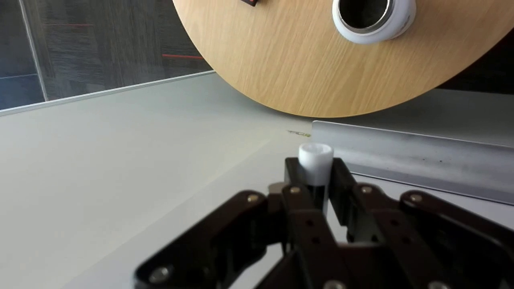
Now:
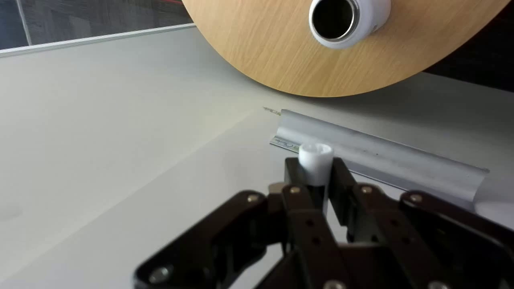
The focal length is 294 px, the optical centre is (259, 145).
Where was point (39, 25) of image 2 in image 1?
[58, 96]
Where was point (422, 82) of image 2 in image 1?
[450, 97]
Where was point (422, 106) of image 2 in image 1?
[461, 117]
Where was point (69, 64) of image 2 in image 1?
[79, 114]
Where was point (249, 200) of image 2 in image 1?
on the gripper
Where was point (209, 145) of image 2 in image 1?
[233, 173]
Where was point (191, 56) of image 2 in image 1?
[204, 97]
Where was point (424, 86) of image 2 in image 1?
[454, 100]
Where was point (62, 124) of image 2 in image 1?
[66, 167]
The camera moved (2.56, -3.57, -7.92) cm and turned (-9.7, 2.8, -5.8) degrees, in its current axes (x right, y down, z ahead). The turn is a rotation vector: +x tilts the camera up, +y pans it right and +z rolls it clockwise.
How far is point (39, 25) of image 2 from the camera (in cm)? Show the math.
Match in image 1: (58, 96)
Lens distortion: small
Corrected for the turn = (58, 96) rotated by (9.7, -2.8, 5.8) degrees = (34, 17)
Shift in y = 17 - 25 = -8 px, too small to triangulate
Depth by eye ≈ 256.5 cm
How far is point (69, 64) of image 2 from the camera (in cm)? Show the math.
Match in image 1: (79, 114)
Lens distortion: small
Corrected for the turn = (79, 114) rotated by (9.7, -2.8, 5.8) degrees = (58, 40)
Shift in y = 40 - 64 = -24 px
Pixels from centre = 40 - 145 = -105 px
Depth = (focal length · move down - pixels from centre · move ahead) / shift = (294 · (-3.57) - (-105) · (-7.92)) / (-24) = (-1049.58 - 831.6) / (-24) = -1881.18 / (-24) = 78.4 cm
